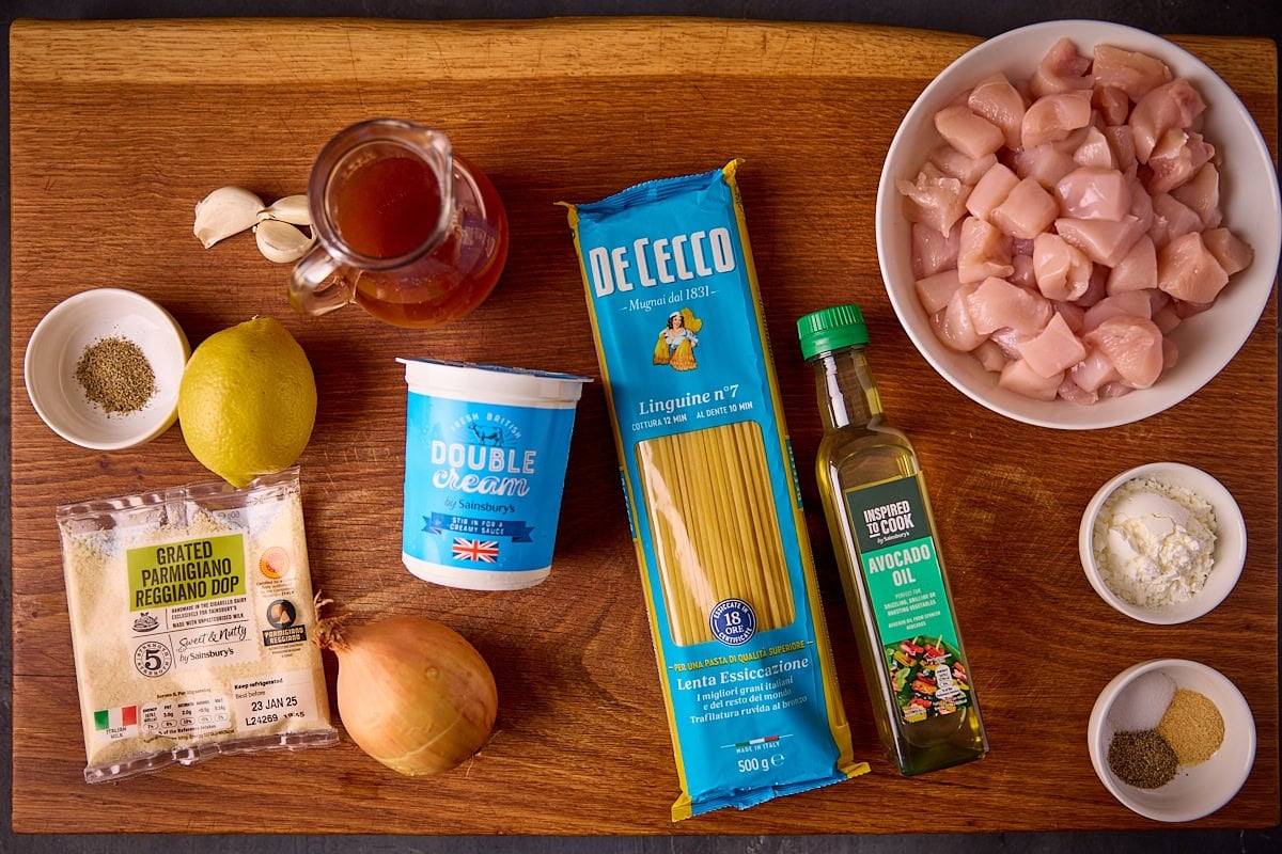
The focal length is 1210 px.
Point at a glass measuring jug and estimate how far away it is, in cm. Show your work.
Pixel: (399, 226)
Edges: (309, 186), (499, 273)
Apparent size = √((499 - 309)² + (273 - 186)²) = 209 px
Real size ≈ 8.4 cm
Depth = focal length · real size / apparent size = 1210 · 8.4 / 209 = 48.6 cm
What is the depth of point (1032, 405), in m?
0.516
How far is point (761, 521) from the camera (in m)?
0.539
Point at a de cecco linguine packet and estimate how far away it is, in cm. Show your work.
Pixel: (710, 493)
Edges: (654, 180), (771, 795)
Apparent size = √((771 - 654)² + (795 - 180)²) = 626 px
Real size ≈ 27.8 cm
Depth = focal length · real size / apparent size = 1210 · 27.8 / 626 = 53.7 cm
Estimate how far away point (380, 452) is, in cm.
55.8
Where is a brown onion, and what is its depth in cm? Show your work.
Pixel: (411, 692)
Edges: (321, 621), (481, 745)
Apparent size = √((481 - 321)² + (745 - 621)²) = 202 px
Real size ≈ 8.8 cm
Depth = focal length · real size / apparent size = 1210 · 8.8 / 202 = 52.7 cm
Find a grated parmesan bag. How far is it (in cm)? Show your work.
Pixel: (192, 627)
Edges: (190, 486), (192, 762)
Apparent size = √((192 - 190)² + (762 - 486)²) = 276 px
Real size ≈ 12.7 cm
Depth = focal length · real size / apparent size = 1210 · 12.7 / 276 = 55.7 cm
